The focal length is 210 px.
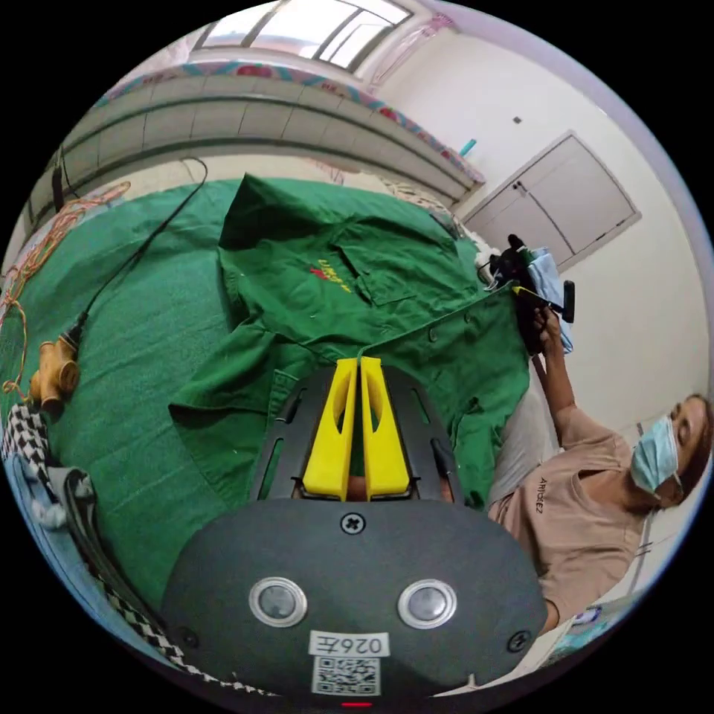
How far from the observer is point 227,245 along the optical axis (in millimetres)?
233

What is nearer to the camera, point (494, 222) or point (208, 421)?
point (208, 421)

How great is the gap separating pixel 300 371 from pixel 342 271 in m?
0.21

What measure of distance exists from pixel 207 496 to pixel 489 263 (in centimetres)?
103.8

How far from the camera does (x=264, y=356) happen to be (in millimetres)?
187

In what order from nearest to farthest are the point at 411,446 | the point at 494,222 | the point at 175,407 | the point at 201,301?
the point at 411,446 < the point at 175,407 < the point at 201,301 < the point at 494,222

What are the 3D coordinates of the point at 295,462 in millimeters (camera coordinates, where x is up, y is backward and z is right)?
(-35, -67, -23)

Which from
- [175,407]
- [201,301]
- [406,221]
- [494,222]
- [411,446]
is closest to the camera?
[411,446]

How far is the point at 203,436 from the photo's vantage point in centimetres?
15.9

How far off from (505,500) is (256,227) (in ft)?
2.57

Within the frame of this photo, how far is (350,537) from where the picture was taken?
4.3 cm

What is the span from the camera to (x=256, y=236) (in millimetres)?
253

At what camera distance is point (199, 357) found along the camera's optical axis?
0.18 meters

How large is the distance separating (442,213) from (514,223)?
5.331ft

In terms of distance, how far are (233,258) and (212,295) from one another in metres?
0.06

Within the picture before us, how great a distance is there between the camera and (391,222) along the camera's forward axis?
1.381 ft

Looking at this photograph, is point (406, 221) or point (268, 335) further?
point (406, 221)

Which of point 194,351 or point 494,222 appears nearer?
point 194,351

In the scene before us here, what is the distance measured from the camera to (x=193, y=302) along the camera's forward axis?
19.6 centimetres

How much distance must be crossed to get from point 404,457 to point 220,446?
0.598 ft

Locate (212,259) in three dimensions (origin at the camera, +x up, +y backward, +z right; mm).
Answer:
(147, -228, -207)

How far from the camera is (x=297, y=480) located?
2.47 inches

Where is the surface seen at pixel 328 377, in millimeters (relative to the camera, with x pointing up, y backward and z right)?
(-7, -105, -16)
